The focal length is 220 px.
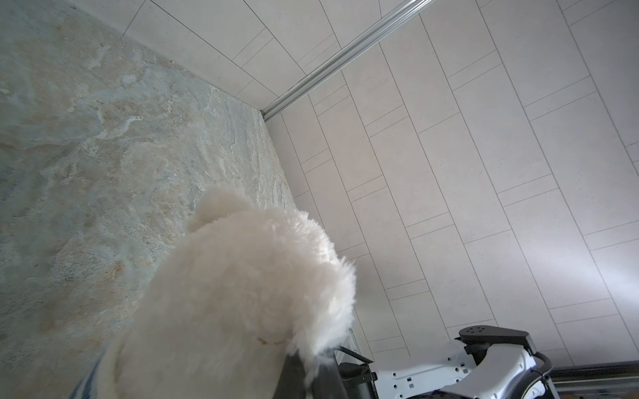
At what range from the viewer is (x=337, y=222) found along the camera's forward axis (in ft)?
2.616

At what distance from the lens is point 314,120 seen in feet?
2.615

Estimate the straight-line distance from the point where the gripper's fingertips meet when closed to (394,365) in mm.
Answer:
457

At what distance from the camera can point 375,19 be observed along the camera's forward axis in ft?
2.126

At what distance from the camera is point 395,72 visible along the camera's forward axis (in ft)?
2.250

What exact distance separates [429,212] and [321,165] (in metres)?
0.383

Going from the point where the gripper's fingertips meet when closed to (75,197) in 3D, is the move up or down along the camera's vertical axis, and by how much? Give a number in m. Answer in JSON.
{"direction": "up", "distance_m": 0.069}

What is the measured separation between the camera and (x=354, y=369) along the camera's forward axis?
456mm

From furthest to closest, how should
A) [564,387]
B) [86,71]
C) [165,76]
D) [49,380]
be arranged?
[564,387], [165,76], [86,71], [49,380]

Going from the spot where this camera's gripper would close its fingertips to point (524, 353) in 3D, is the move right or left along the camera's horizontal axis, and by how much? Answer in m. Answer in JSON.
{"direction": "right", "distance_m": 0.368}

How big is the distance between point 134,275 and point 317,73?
74.2 centimetres

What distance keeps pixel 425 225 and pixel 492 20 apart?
1.756ft

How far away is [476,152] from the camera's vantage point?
24.68 inches

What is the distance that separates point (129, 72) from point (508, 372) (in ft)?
2.575

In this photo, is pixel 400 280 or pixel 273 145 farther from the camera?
pixel 273 145

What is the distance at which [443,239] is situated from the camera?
0.677 meters

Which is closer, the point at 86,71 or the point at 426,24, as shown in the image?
the point at 86,71

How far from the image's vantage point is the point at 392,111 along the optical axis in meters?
0.699

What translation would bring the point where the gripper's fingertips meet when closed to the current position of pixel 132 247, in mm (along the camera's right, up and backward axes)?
(-238, 7, -209)

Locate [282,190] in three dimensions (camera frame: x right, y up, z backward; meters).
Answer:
(-0.085, 0.069, -0.732)

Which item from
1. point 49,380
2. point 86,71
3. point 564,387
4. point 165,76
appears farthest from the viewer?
point 564,387

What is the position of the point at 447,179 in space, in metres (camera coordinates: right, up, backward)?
(0.413, 0.093, -0.659)

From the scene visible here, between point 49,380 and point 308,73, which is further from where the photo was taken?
point 308,73

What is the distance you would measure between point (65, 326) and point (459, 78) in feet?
2.976

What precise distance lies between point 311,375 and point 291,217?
0.068 metres

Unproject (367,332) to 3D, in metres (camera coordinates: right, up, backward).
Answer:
(0.210, -0.398, -0.789)

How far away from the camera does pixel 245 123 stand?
67.9 centimetres
